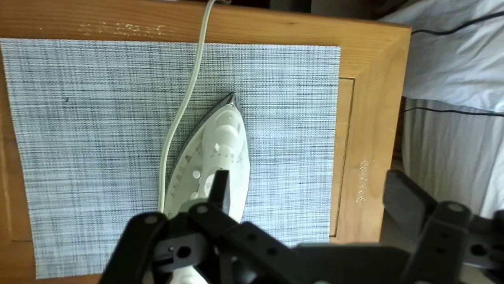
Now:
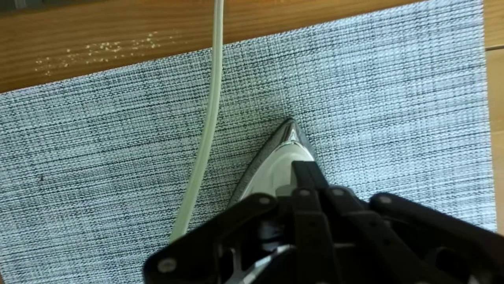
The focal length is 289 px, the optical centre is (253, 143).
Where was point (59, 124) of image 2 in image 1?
[87, 67]
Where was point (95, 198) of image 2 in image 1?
[101, 119]
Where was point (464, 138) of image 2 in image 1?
[323, 122]
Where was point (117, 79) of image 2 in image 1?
[133, 48]
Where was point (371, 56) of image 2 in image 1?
[282, 68]
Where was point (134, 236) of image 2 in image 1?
[123, 149]
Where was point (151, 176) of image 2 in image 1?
[142, 112]
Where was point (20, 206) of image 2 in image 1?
[46, 116]
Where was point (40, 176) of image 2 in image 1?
[66, 98]
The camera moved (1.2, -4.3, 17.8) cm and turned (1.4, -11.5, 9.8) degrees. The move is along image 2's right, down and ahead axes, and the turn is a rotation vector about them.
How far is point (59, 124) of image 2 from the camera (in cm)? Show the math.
Match in image 1: (87, 67)
Lens distortion: small
Corrected for the turn = (87, 67) rotated by (-1.4, 11.5, -9.8) degrees = (149, 103)
Shift in x = 149 - 59 = 90 px
Pixels from centre = 149 - 253 = -104 px
Depth = (focal length * move right - pixels from centre * move ahead) / shift = (289 * 1.2 - (-104) * 17.8) / 90 = (346.8 - (-1851.2)) / 90 = 2198 / 90 = 24.4 cm
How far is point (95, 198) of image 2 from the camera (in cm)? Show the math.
Match in image 1: (101, 119)
Lens distortion: small
Corrected for the turn = (101, 119) rotated by (-1.4, 11.5, -9.8) degrees = (168, 147)
Shift in x = 168 - 95 = 73 px
Pixels from centre = 168 - 253 = -85 px
Depth = (focal length * move right - pixels from centre * move ahead) / shift = (289 * 1.2 - (-85) * 17.8) / 73 = (346.8 - (-1513)) / 73 = 1859.8 / 73 = 25.5 cm
